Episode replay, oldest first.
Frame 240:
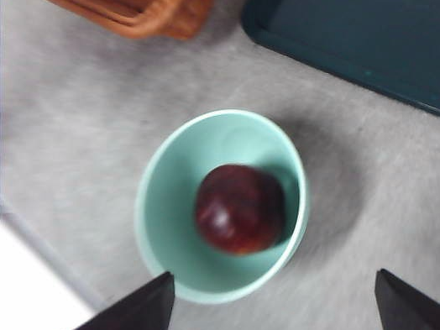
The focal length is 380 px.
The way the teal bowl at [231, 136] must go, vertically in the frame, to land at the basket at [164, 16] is up.
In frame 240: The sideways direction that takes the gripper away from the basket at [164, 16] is right.
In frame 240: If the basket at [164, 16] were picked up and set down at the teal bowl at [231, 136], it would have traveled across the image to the right.
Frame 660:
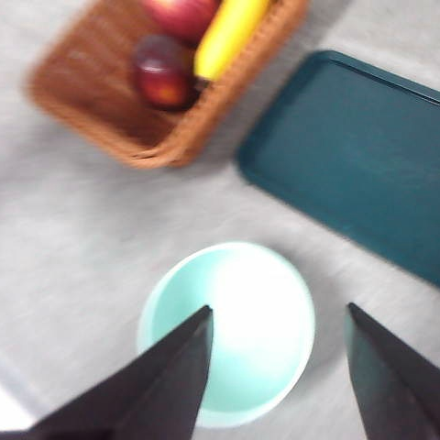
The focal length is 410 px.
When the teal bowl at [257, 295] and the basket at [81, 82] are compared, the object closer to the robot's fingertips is the teal bowl.
